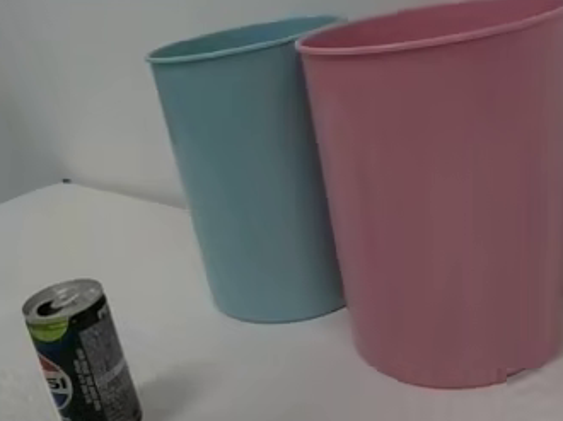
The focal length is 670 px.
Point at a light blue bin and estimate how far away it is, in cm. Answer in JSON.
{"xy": [239, 125], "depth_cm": 48.2}
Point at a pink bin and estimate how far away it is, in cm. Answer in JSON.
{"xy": [444, 166], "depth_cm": 37.3}
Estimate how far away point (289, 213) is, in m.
0.510
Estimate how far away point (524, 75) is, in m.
0.354
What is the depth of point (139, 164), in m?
0.930
